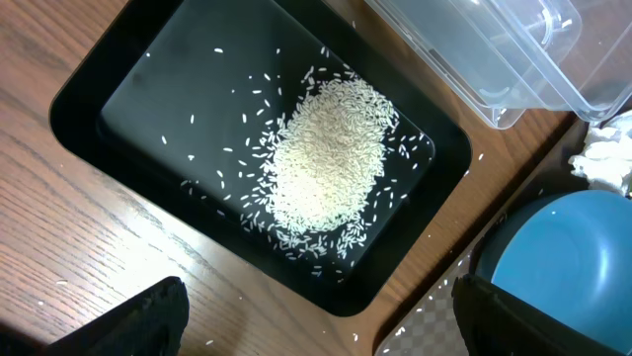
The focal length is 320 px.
Q1. Would it be wrong to say the part of the black tray at [154, 77] is in the right half of the picture?
A1. yes

Q2. After spinning the image half a turn, is the black tray at [154, 77] on the right-hand side?
A2. yes

